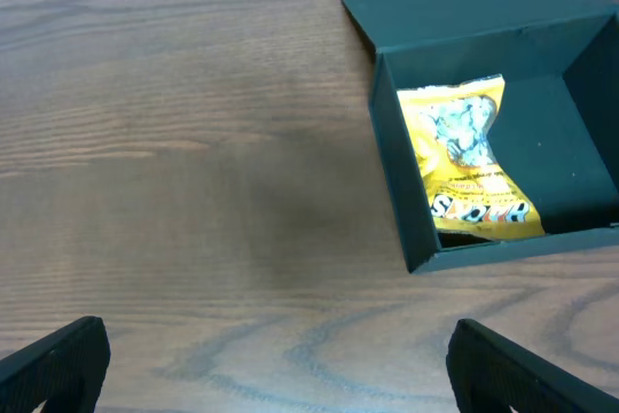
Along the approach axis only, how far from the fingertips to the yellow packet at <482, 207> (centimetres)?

The yellow packet at <482, 207> is 20.3 cm ahead.

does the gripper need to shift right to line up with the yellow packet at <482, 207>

Yes.

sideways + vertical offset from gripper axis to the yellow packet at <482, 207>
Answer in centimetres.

Move the gripper 17.1 cm to the right and 6.2 cm down.

